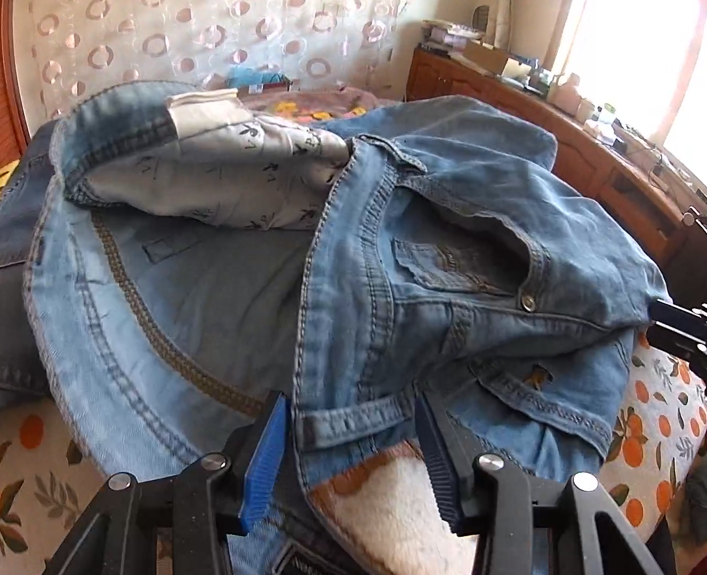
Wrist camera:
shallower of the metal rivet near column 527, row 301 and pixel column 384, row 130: The metal rivet near column 527, row 301.
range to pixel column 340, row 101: 116 centimeters.
